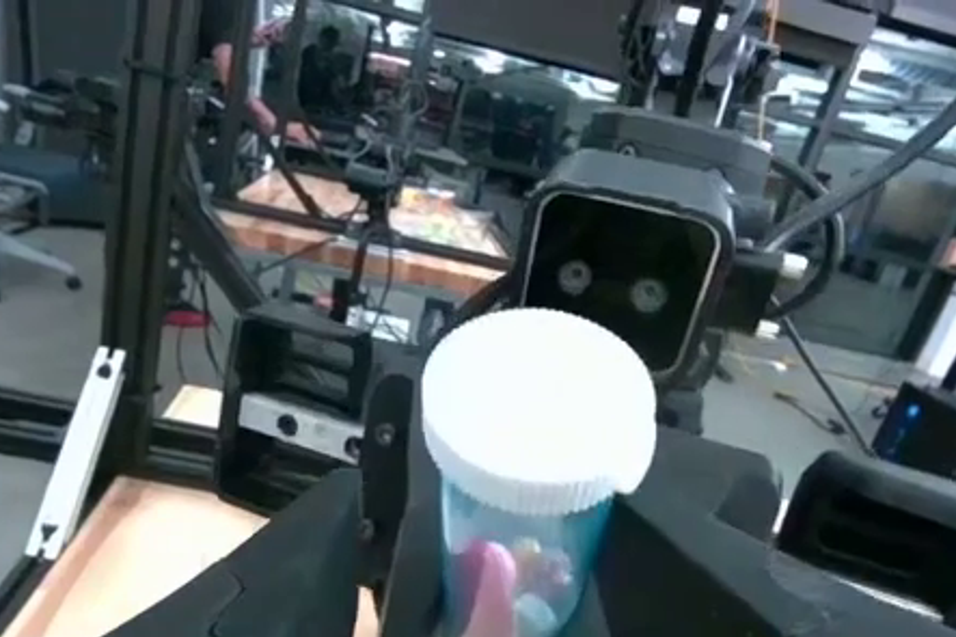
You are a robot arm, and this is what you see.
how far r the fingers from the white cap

approximately 1.2 inches

